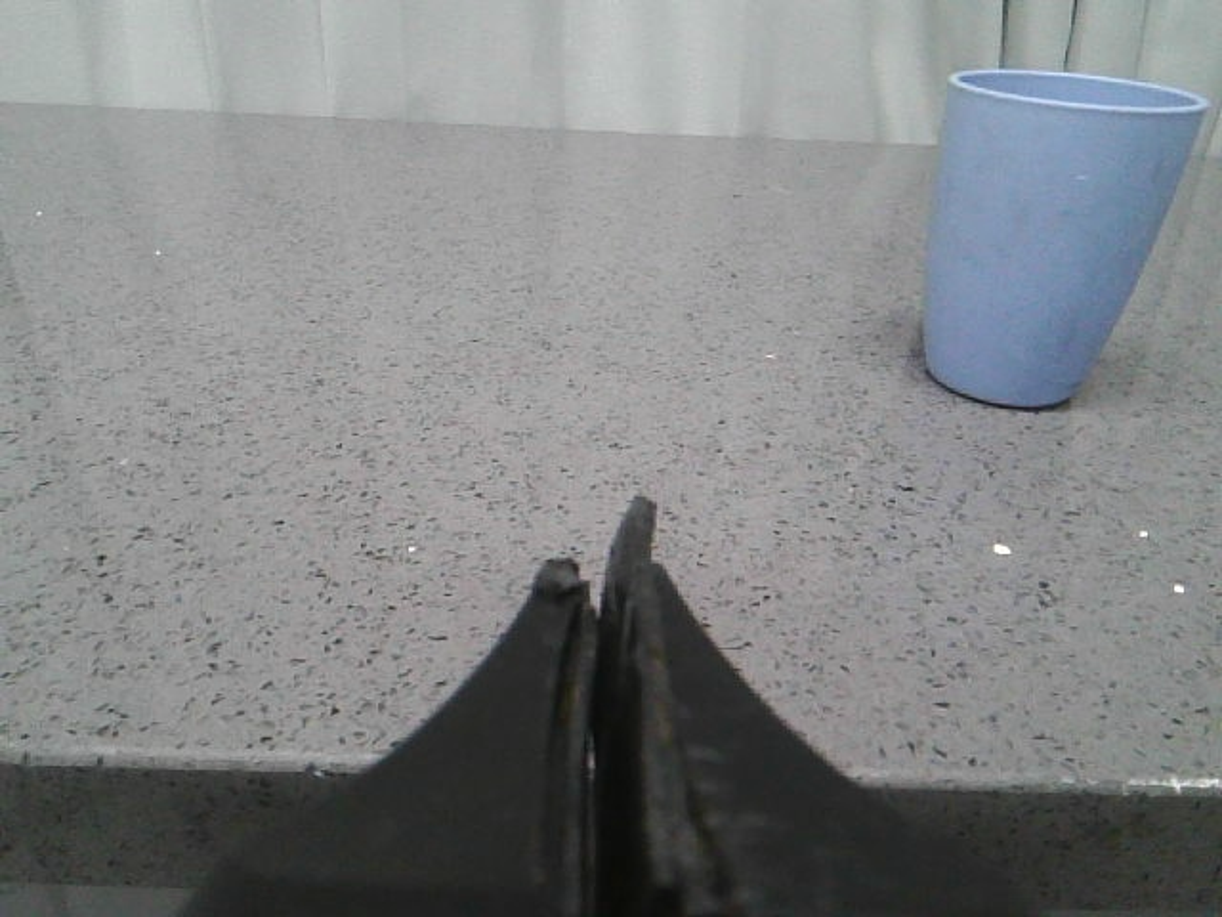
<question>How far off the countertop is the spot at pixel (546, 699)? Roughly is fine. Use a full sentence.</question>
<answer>Relative to the countertop, the height of the spot at pixel (546, 699) is 3 in.</answer>
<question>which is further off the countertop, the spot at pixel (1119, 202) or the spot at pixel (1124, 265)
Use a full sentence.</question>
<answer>Of the spot at pixel (1119, 202) and the spot at pixel (1124, 265), the spot at pixel (1119, 202) is higher.</answer>
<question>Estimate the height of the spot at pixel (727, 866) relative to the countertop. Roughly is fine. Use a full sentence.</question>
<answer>Relative to the countertop, the height of the spot at pixel (727, 866) is 4 in.</answer>
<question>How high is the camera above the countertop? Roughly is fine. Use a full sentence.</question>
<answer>The camera is 6 in above the countertop.</answer>
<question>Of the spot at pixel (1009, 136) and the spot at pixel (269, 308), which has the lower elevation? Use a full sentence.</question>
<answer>The one that's lower is the spot at pixel (269, 308).</answer>
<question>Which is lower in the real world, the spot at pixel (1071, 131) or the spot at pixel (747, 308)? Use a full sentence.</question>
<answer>The one that's lower is the spot at pixel (747, 308).</answer>
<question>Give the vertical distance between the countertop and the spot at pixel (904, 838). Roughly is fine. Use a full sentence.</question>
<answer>Relative to the countertop, the height of the spot at pixel (904, 838) is 4 in.</answer>
